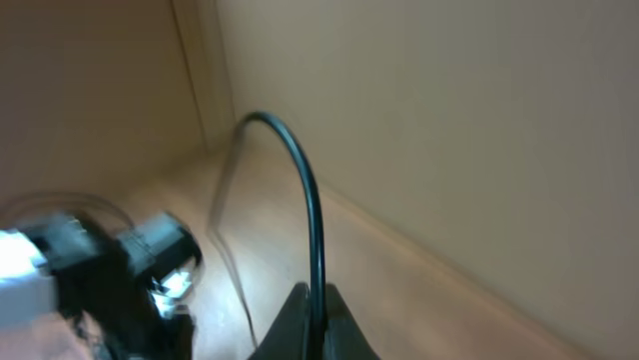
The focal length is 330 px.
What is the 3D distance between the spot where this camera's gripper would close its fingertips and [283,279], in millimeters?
606

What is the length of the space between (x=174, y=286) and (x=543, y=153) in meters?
0.544

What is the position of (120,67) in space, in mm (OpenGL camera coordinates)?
(-436, 248, -715)

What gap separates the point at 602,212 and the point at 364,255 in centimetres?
41.7

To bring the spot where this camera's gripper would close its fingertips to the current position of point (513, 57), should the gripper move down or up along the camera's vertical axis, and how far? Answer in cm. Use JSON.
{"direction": "up", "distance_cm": 19.4}

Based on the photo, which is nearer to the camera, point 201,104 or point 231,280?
point 231,280

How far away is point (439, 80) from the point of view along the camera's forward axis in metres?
0.505

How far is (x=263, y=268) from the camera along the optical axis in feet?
2.258

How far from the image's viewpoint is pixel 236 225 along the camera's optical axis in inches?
30.37

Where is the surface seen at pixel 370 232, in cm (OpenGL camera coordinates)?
(12.8, -12.6, -76.3)

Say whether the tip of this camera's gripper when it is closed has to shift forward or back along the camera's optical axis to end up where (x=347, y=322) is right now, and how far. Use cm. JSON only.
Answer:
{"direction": "back", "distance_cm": 2.7}

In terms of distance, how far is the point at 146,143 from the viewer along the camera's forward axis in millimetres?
844

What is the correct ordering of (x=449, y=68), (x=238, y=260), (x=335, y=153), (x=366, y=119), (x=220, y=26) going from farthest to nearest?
1. (x=220, y=26)
2. (x=335, y=153)
3. (x=238, y=260)
4. (x=366, y=119)
5. (x=449, y=68)

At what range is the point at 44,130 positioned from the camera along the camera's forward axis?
0.670 m

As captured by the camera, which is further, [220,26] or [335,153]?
[220,26]

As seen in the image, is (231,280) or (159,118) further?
(159,118)

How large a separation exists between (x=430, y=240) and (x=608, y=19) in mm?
475

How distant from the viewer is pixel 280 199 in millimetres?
838

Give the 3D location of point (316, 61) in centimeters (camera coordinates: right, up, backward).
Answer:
(-0.1, 24.2, -66.7)

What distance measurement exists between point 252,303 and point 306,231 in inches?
8.05

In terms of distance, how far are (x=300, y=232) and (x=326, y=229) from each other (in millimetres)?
64

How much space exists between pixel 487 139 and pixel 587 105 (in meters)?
0.130

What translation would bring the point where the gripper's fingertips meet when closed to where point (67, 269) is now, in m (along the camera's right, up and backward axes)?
(-0.199, -0.038, -0.162)

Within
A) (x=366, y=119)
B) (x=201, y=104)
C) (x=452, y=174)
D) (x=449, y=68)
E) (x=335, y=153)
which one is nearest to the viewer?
(x=449, y=68)

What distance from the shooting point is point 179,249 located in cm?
37.5

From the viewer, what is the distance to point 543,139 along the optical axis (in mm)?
446

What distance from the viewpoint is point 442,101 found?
52.1 cm
